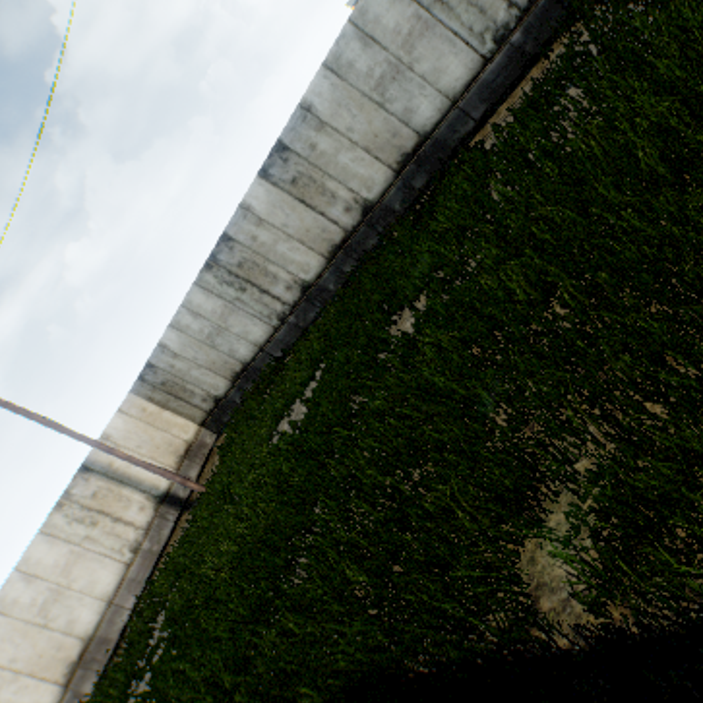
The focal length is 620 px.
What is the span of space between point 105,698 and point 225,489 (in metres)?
5.22

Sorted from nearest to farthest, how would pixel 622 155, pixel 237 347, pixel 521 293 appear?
pixel 622 155 < pixel 521 293 < pixel 237 347

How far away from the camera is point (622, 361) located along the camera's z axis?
16.0 ft

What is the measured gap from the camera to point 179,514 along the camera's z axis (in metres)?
24.9

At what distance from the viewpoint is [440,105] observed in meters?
14.2

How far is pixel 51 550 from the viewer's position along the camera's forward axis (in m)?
21.3

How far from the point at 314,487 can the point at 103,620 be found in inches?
538

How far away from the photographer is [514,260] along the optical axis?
8.12m

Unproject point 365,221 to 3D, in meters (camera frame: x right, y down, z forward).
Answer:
(0.44, -3.58, 17.01)

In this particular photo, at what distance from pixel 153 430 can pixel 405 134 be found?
51.2ft

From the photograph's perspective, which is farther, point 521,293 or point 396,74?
point 396,74

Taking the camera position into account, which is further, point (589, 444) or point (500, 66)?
point (500, 66)

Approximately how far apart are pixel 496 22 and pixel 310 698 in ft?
41.3

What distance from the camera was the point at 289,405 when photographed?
16.6m

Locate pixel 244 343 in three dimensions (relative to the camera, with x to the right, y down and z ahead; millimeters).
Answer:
(-3461, -306, 21828)

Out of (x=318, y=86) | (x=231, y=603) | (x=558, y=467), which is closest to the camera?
(x=558, y=467)

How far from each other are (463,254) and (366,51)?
651 cm

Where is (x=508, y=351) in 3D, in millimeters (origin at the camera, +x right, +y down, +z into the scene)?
(1771, -5, 6766)

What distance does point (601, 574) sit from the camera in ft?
12.9

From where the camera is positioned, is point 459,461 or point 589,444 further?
point 459,461

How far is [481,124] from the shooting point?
573 inches

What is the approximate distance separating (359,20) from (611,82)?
290 inches

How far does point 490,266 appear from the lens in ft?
26.9
